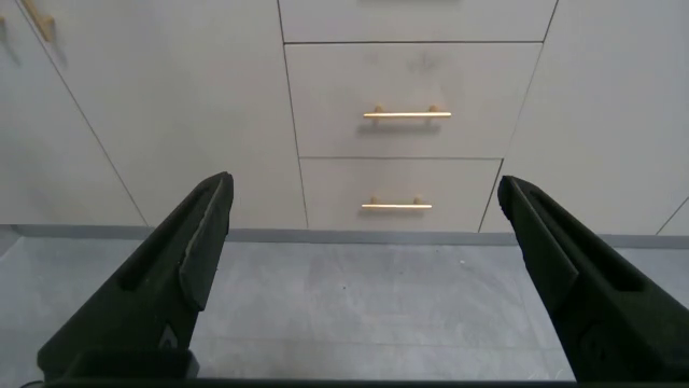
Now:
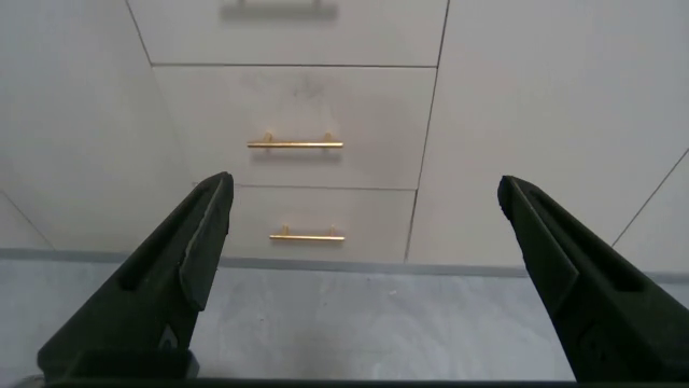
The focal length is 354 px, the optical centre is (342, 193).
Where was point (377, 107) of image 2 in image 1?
[482, 79]
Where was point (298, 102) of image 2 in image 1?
[413, 76]
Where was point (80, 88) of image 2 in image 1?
[217, 65]
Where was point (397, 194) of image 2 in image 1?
[484, 163]
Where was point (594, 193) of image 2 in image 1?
[663, 160]
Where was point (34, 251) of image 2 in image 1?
[126, 229]
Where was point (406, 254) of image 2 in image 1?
[481, 224]
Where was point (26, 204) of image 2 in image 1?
[133, 180]
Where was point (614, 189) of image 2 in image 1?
[682, 155]
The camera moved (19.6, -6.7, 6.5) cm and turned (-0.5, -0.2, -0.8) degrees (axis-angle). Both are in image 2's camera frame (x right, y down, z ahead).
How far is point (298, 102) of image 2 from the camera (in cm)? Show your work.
In image 1: (413, 76)
Lens distortion: small
Corrected for the turn = (413, 76) rotated by (0.5, 0.2, 0.8) degrees = (416, 73)
Parallax in x = 416 - 298 = 118 px
Pixels from centre = 416 - 342 = 74 px
Depth = (focal length × move right - pixels from centre × move ahead) / parallax = (354 × 19.6 - 74 × 6.5) / 118 = (6938.4 - 481) / 118 = 6457.4 / 118 = 54.7 cm
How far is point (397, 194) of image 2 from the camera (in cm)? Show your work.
In image 1: (484, 163)
Lens distortion: small
Corrected for the turn = (484, 163) rotated by (0.5, 0.2, 0.8) degrees = (486, 162)
Parallax in x = 486 - 397 = 89 px
Pixels from centre = 486 - 342 = 144 px
Depth = (focal length × move right - pixels from centre × move ahead) / parallax = (354 × 19.6 - 144 × 6.5) / 89 = (6938.4 - 936) / 89 = 6002.4 / 89 = 67.4 cm
